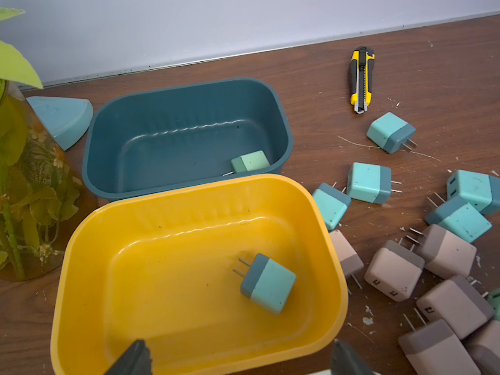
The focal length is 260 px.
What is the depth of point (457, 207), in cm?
29.1
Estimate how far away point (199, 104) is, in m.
0.38
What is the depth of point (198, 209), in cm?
29.6
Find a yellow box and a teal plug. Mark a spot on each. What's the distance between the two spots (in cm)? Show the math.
Yellow box: at (188, 193), depth ≈ 27.5 cm
Teal plug: at (266, 283), depth ≈ 25.3 cm
Offset in the image plane ≈ 11.6 cm
Depth offset = 27.5 − 25.3 = 2.2 cm
Straight-line distance = √(offset in the image plane² + depth offset²) = √(11.6² + 2.2²) = 11.8 cm
